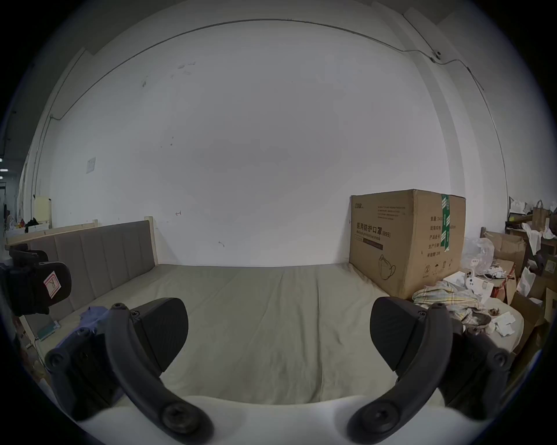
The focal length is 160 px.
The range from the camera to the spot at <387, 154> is 1.078 m.
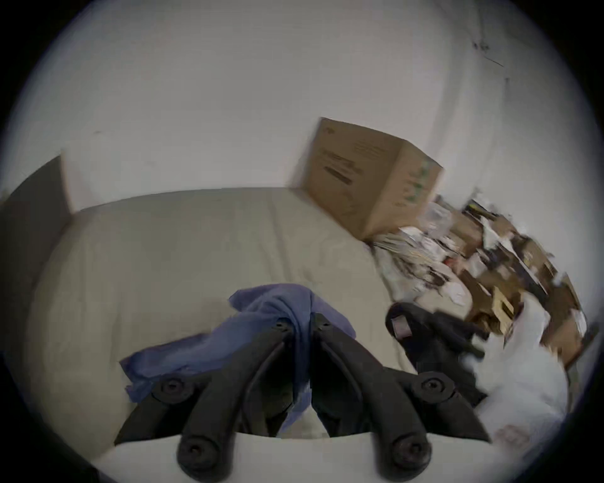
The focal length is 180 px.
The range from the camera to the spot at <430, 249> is 0.797 m.
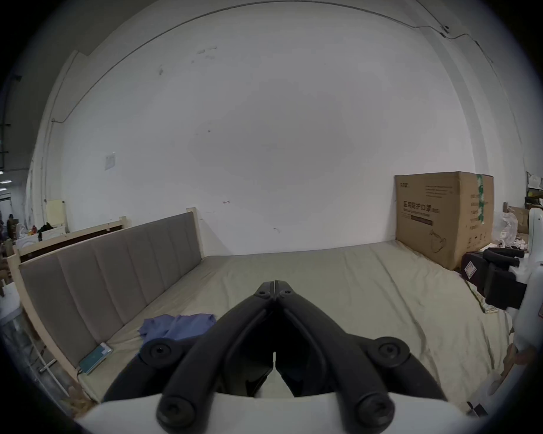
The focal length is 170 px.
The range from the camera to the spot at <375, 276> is 0.657 m.
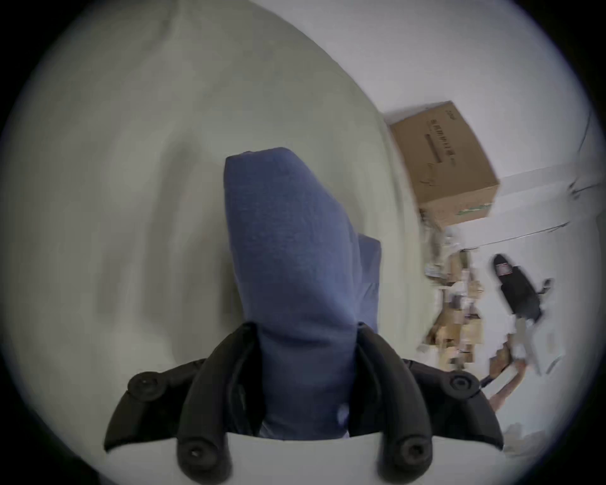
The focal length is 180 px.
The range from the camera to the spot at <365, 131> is 0.436 m.
